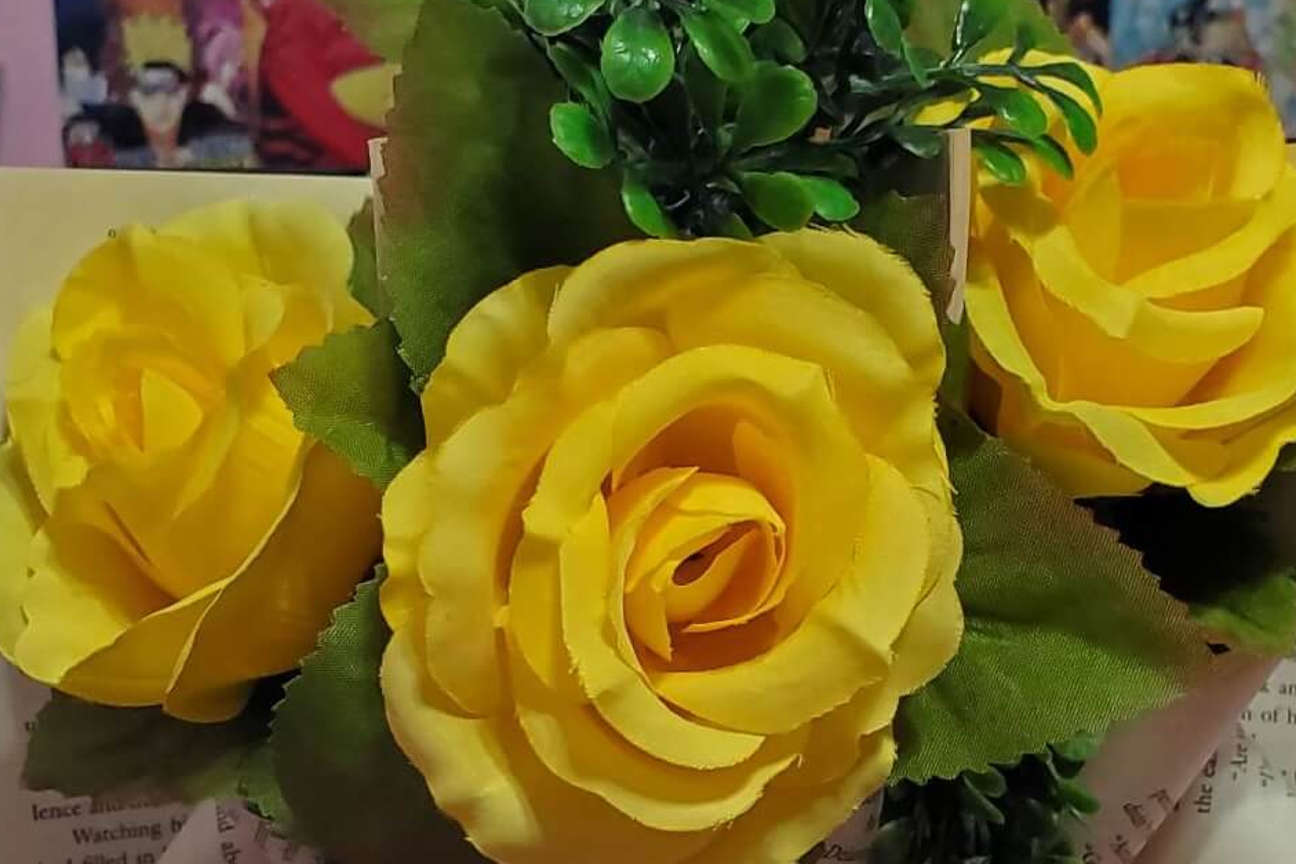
Camera-to-green leaf at (x=476, y=175) range, in inches?
18.6
At what distance from the camera does the yellow rose at (x=673, y=561) appear, in inches?
17.4
camera to the spot at (x=517, y=726) distance pls
Give it in inches.
17.6
camera to the spot at (x=655, y=798) distance pls
Give it in inches.
17.3
Based on this photo, what's the distance between the yellow rose at (x=673, y=561) and the green leaf at (x=476, y=175), in inches?
3.0
